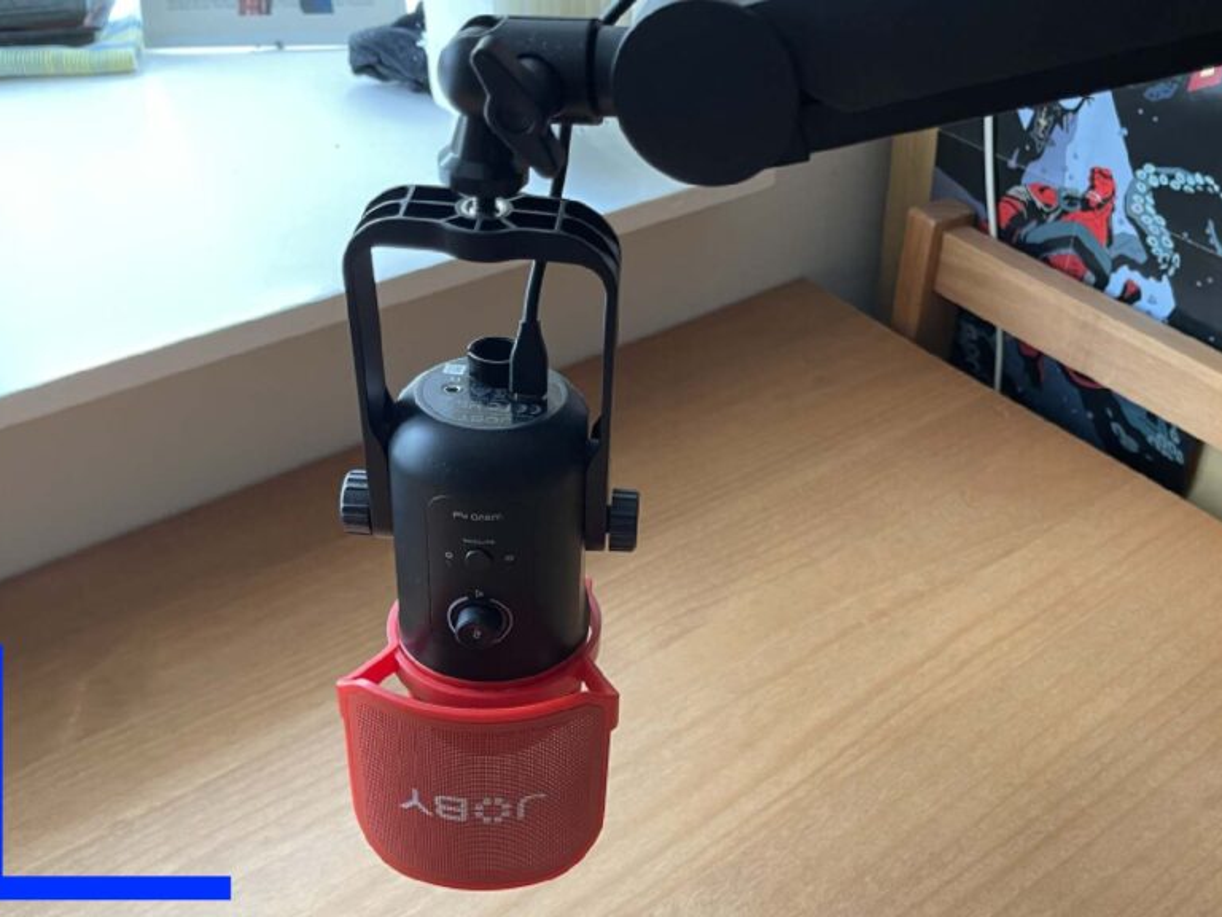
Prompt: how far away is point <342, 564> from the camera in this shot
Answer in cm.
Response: 99.7 centimeters.

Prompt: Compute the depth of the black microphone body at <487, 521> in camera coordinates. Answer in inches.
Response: 25.5 inches.

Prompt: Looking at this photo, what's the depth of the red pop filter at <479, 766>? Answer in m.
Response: 0.676 meters.

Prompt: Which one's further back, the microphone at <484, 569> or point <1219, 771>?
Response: Point <1219, 771>.

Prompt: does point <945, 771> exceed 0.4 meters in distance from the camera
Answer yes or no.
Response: Yes.

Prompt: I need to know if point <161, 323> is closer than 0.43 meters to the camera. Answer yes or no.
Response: No.

